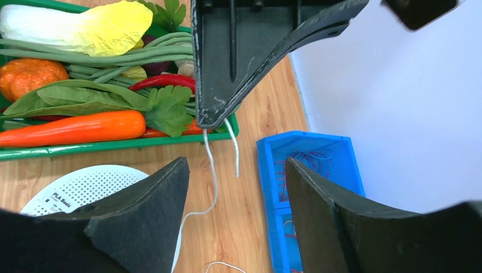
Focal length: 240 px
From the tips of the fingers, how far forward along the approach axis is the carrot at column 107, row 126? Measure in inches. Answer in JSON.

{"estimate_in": 5.8}

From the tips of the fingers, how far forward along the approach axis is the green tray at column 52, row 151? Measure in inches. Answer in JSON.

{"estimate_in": 4.0}

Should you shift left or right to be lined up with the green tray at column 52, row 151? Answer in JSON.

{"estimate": "left"}

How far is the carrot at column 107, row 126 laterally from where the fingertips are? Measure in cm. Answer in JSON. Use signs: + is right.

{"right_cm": -18.1}

